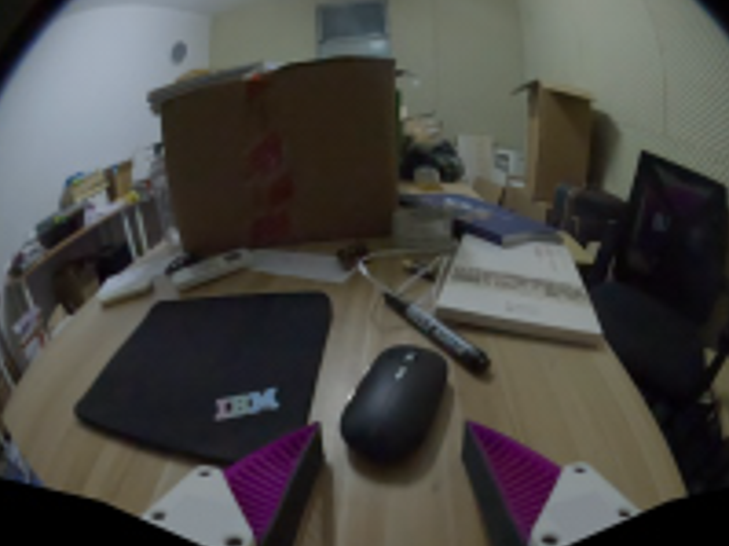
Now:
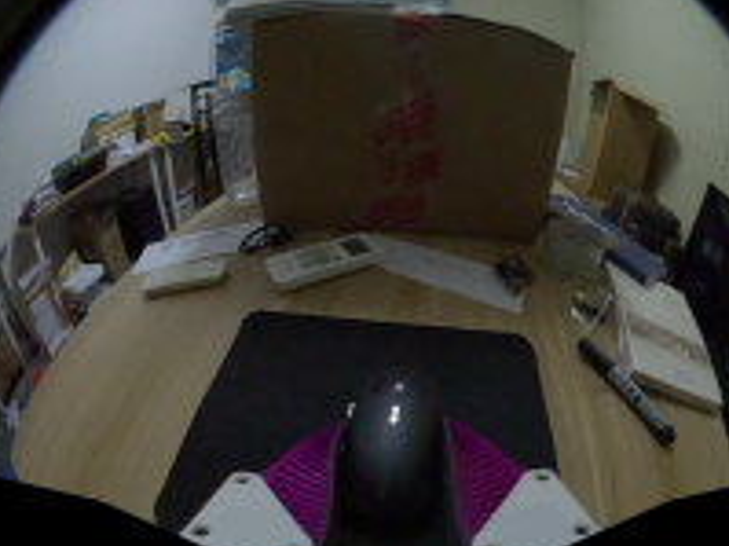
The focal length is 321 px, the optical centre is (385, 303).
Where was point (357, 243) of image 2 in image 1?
[235, 255]
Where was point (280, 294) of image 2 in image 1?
[180, 293]
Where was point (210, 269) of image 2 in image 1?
[141, 283]
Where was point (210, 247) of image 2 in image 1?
[148, 273]
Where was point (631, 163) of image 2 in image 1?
[571, 158]
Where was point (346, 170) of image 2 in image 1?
[229, 203]
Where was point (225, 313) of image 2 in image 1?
[144, 308]
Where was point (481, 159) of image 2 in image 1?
[324, 173]
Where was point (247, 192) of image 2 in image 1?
[179, 233]
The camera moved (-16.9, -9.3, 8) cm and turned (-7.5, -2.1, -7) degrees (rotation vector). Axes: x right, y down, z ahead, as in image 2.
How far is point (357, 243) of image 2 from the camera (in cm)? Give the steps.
In image 1: (235, 255)
Lens distortion: too large to triangulate
Estimated depth: about 36.9 cm
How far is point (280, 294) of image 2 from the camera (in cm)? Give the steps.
In image 1: (180, 293)
Lens distortion: too large to triangulate
Estimated depth: about 31.8 cm
